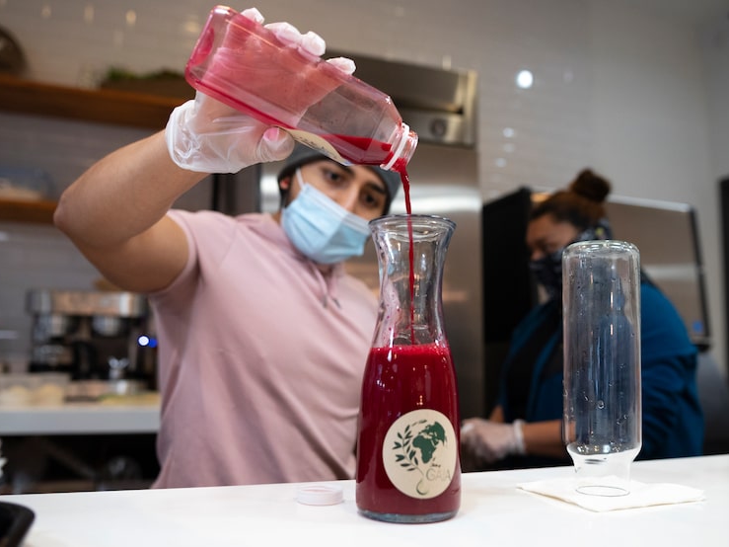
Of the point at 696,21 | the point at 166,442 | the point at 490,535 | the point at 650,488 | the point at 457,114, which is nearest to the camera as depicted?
the point at 490,535

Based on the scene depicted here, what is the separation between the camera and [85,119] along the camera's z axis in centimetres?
251

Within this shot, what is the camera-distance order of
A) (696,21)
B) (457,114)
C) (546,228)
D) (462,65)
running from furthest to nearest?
1. (696,21)
2. (462,65)
3. (457,114)
4. (546,228)

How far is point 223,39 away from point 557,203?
1.54m

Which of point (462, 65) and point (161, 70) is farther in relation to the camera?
point (462, 65)

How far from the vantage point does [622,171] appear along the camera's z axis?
136 inches

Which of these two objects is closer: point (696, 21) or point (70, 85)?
point (70, 85)

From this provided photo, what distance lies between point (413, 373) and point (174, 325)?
0.66m

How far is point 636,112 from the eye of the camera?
354cm

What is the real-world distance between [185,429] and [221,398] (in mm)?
78

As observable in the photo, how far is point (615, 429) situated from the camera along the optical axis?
2.36 ft

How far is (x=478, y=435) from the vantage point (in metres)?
1.77

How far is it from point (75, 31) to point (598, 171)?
2.39 metres

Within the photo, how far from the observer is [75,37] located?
8.30ft

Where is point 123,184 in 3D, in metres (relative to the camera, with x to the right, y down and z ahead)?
(-0.29, -0.11, 0.83)

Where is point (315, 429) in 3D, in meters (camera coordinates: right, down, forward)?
(-0.08, 0.25, 1.14)

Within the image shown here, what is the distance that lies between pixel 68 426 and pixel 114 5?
1.61 m

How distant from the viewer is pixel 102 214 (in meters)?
0.87

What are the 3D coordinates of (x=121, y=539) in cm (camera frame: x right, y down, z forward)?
(-19, 21, 55)

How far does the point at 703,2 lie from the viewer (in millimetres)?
3482

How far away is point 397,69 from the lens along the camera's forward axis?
7.25ft

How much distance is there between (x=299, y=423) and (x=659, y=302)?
93 cm

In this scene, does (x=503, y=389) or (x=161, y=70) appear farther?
(x=161, y=70)
